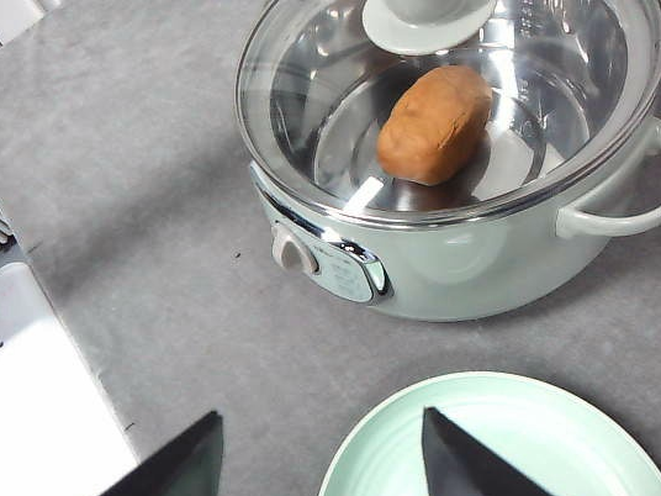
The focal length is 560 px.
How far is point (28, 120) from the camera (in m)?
0.62
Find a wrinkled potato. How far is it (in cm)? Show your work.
Location: (431, 135)
Opposite edges: (407, 179), (467, 67)
Size in pixels = sqrt((467 - 407)^2 + (179 - 67)^2) = 127 px
Actual size ≈ 8.3 cm
Depth = focal length * actual size / size in pixels = 560 * 8.3 / 127 = 36.6 cm
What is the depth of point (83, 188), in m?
0.55
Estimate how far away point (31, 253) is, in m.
0.53
